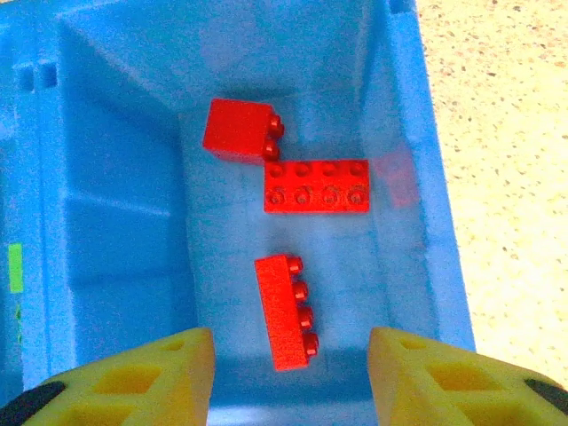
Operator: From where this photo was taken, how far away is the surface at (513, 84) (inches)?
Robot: around 8.7 inches
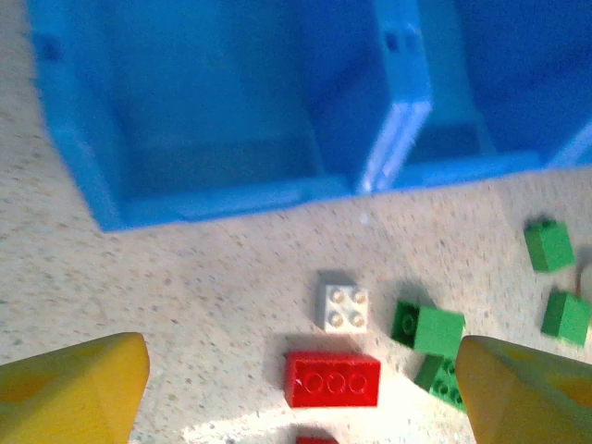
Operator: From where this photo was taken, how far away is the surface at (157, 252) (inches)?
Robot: around 9.4 inches
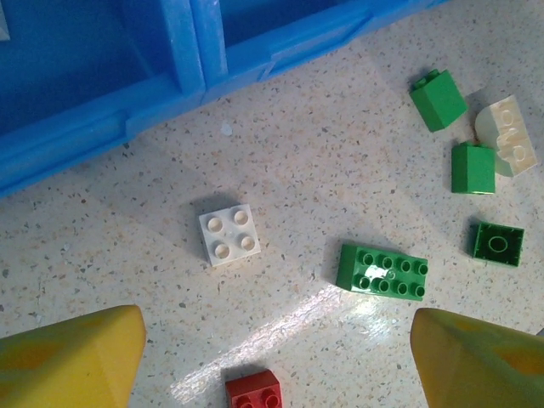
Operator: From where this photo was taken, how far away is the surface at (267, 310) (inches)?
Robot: around 8.8 inches
